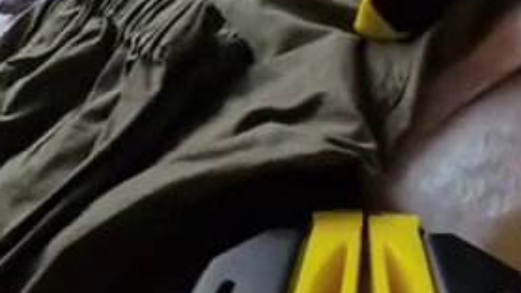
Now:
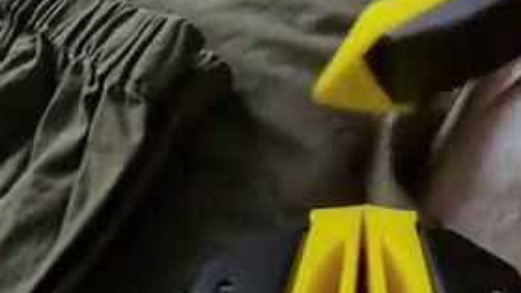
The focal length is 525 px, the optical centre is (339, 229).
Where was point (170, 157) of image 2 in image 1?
[187, 107]
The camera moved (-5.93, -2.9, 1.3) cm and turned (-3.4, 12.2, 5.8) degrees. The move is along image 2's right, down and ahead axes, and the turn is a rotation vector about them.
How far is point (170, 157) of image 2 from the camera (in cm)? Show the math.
In image 1: (187, 107)
Lens distortion: too large to triangulate
Estimated depth ≈ 19.8 cm
